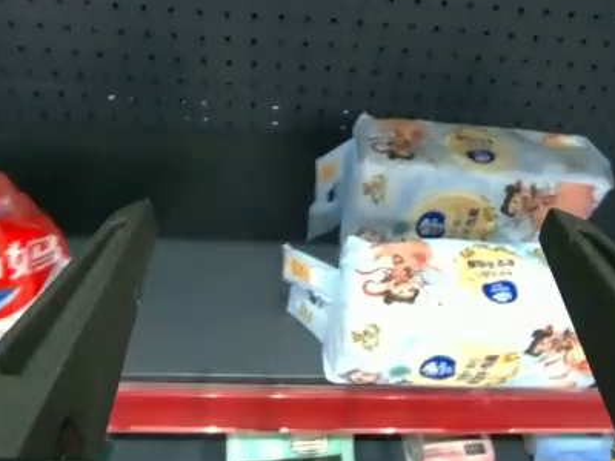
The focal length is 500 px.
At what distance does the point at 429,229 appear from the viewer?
0.42 metres

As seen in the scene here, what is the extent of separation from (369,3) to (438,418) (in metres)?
0.36

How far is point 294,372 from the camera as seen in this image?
0.36 metres

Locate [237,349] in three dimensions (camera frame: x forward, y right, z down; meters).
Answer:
(0.374, -0.051, 0.089)

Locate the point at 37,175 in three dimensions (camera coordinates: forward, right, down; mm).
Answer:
(478, -251, -50)

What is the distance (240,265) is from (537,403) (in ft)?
0.84

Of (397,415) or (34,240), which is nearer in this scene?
(34,240)

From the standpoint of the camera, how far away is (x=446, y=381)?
0.35 metres

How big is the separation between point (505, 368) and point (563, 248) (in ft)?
0.82

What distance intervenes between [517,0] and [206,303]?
1.263ft

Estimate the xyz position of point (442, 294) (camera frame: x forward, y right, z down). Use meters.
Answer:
(0.309, 0.082, 0.040)

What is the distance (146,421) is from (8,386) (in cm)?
31.2

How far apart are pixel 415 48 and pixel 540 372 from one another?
31.0 centimetres

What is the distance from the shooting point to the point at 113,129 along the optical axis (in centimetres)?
52.9

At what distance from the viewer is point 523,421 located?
38.6 cm

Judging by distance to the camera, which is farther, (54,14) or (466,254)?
(54,14)

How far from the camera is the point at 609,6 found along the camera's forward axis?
0.47 metres

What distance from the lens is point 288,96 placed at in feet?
1.66

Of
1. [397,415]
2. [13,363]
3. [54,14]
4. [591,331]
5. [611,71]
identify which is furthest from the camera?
[611,71]

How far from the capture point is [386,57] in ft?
1.61

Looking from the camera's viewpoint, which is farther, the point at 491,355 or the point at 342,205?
the point at 342,205

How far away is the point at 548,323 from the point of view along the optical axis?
308 millimetres

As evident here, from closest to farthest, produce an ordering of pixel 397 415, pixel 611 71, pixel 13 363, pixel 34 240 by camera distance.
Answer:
1. pixel 13 363
2. pixel 34 240
3. pixel 397 415
4. pixel 611 71
